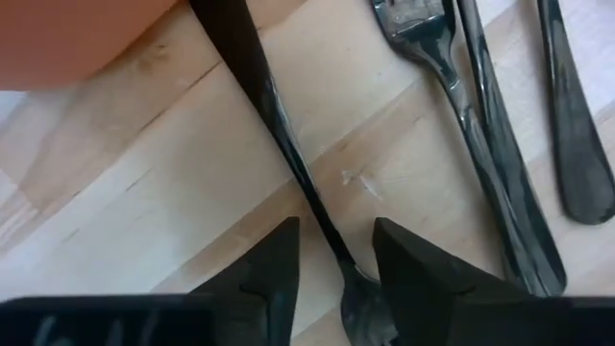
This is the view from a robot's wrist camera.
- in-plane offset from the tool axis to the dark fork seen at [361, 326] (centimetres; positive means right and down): [+0.8, +3.3]
